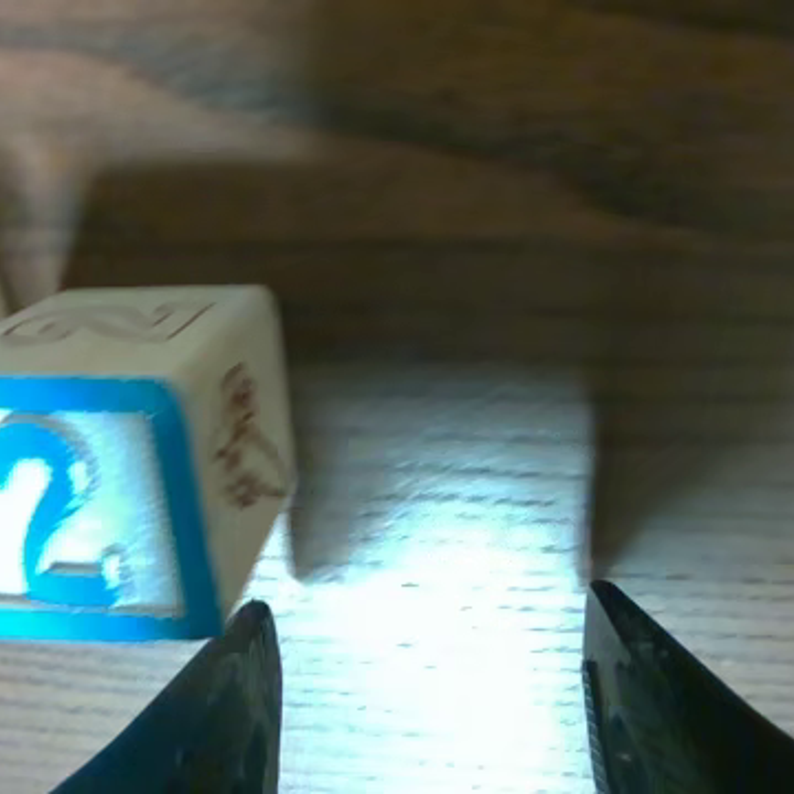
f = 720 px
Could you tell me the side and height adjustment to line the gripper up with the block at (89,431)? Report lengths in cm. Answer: left 2.9 cm; up 4.1 cm
